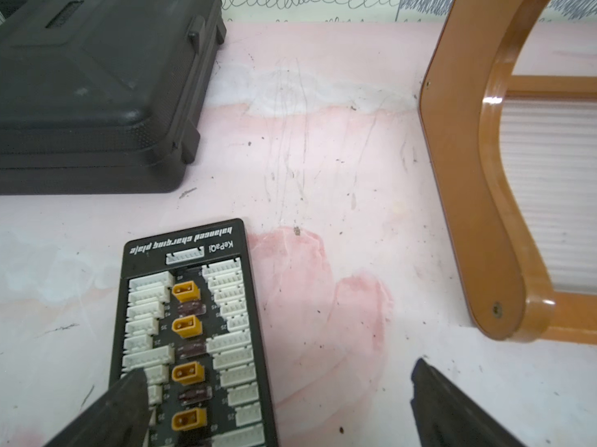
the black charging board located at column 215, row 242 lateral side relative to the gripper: left
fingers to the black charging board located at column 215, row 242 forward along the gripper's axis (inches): 2.7
